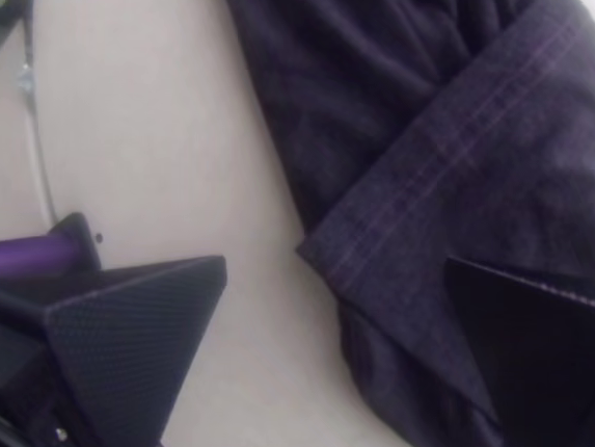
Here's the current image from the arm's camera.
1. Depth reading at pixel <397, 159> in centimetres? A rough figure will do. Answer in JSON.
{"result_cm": 14}
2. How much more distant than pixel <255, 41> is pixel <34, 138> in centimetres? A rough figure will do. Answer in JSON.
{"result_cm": 8}
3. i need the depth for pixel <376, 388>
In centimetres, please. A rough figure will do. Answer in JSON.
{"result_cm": 16}
